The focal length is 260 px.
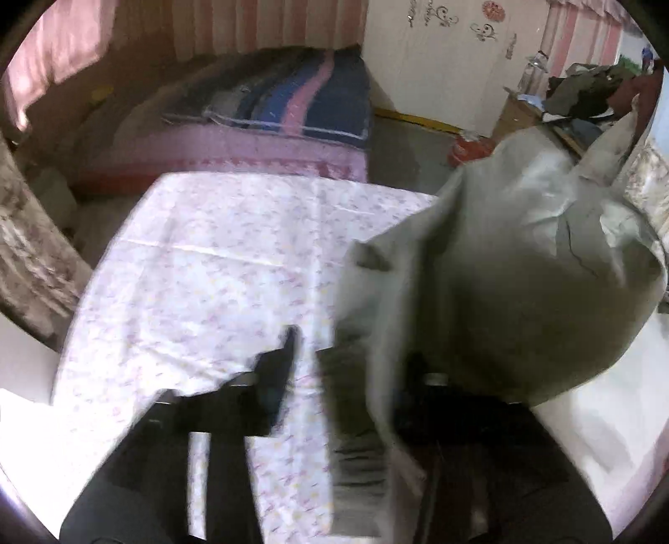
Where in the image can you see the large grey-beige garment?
[502, 293]

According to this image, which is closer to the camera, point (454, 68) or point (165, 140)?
point (165, 140)

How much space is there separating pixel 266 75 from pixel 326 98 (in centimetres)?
51.8

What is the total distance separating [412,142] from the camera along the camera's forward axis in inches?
69.43

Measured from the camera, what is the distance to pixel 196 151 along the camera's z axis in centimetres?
93.6

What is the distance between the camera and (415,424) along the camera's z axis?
0.209 ft

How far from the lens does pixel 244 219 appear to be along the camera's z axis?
21.4 cm

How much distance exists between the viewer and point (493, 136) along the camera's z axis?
4.953 ft

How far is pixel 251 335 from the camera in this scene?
157 mm

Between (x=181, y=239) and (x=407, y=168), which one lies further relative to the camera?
(x=407, y=168)

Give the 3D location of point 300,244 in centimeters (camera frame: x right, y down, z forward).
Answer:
(-2.7, -1.9, 20.2)

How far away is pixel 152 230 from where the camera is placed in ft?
0.656

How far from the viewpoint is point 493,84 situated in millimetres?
1519

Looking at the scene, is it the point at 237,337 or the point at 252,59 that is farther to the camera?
the point at 252,59

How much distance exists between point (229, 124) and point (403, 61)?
5.473ft

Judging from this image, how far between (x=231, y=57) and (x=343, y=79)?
54.45 inches

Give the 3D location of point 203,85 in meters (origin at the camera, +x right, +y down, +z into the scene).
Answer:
(-0.720, -0.998, 1.015)

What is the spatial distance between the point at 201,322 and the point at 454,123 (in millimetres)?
2565
